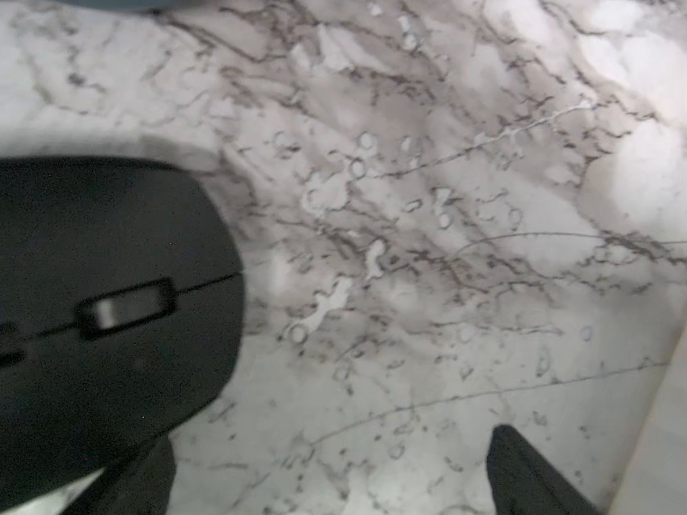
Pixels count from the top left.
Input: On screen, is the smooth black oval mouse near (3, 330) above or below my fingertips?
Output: above
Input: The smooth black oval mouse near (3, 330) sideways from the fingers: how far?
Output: 0.059 m left
